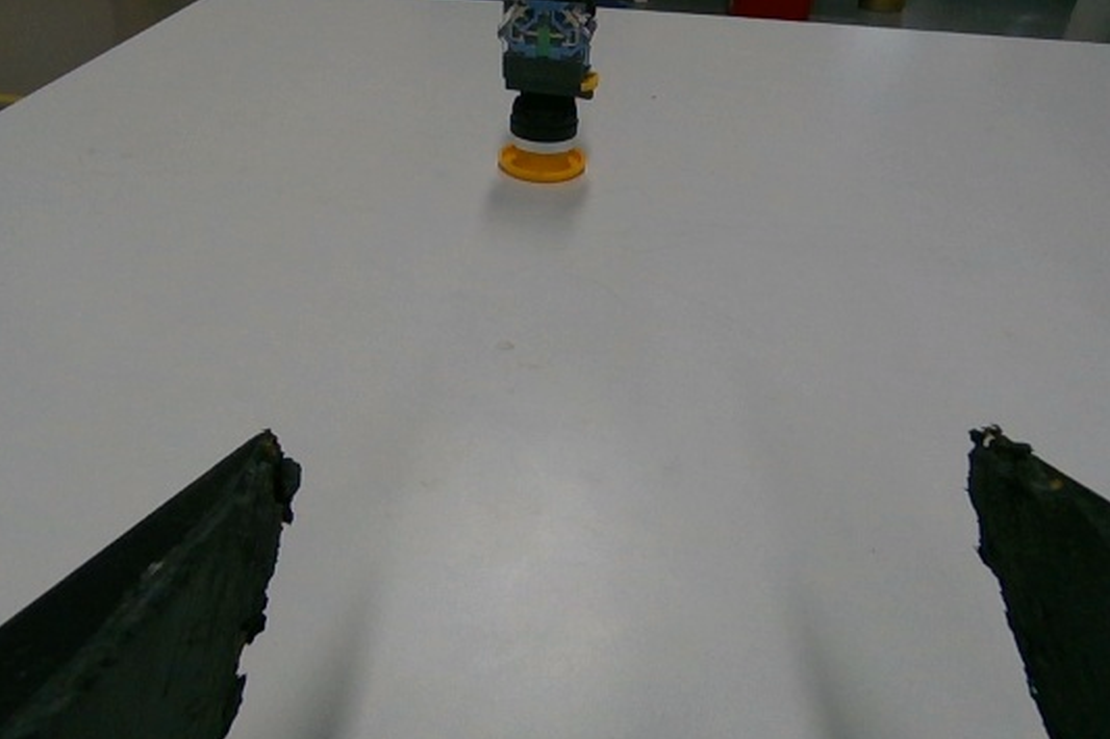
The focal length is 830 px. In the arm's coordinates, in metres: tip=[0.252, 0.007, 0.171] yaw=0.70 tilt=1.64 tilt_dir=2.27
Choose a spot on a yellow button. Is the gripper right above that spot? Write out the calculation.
Yellow button: pixel (546, 92)
Spot straight below the gripper: below the picture
Error right in the picture ~ -0.008 m
Error up in the picture ~ 0.265 m
Picture right, in the arm's axes = (cos(yaw), sin(yaw)) = (cos(0.70), sin(0.70)) = (0.765, 0.644)
Picture up, in the arm's axes = (-sin(yaw), cos(yaw)) = (-0.644, 0.765)
Move = error right * picture right + error up * picture up = -0.008 * (0.765, 0.644) + 0.265 * (-0.644, 0.765) = (-0.177, 0.198) m
Target = tip + move = (0.252, 0.007) + (-0.177, 0.198) = (0.075, 0.205) m
Distance to move = sqrt((-0.177)**2 + 0.198**2) = 0.266 m
Lined up (within 0.02 m)? 0.266 >= 0.02, so no
